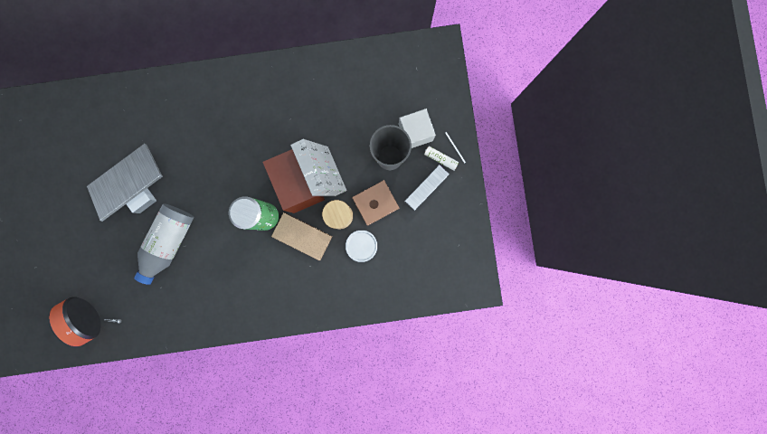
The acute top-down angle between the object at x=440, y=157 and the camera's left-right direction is 29 deg.
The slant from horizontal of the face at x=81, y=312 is 90 deg.
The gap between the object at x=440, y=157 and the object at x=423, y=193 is 0.008 m.
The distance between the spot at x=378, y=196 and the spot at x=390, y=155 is 0.085 m.
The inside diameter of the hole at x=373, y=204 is 0.018 m.
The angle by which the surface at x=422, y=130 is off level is 0 deg.
